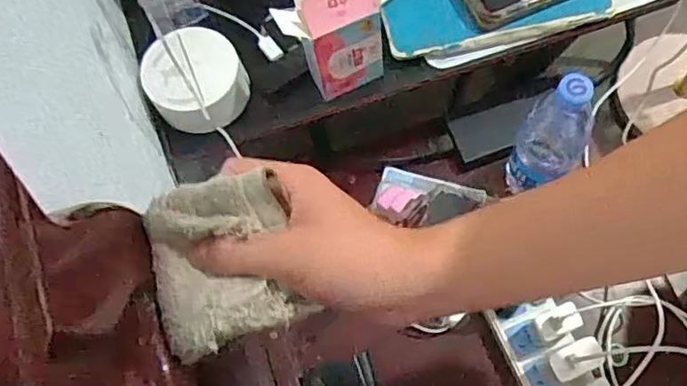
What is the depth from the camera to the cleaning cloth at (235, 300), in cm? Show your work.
Edge pixels: (182, 183), (232, 340)
Actual size across the view ≈ 8.4 cm
Size in the image = sqrt((232 - 182)^2 + (340 - 183)^2) = 165 px
Focal length ≈ 610 px
Depth = focal length * actual size / size in the image = 610 * 8.4 / 165 = 31.1 cm
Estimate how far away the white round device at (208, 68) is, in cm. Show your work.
Edge pixels: (139, 80), (250, 80)
Actual size across the view ≈ 10.6 cm
Size in the image = 250 - 139 = 111 px
Depth = focal length * actual size / size in the image = 610 * 10.6 / 111 = 58.3 cm
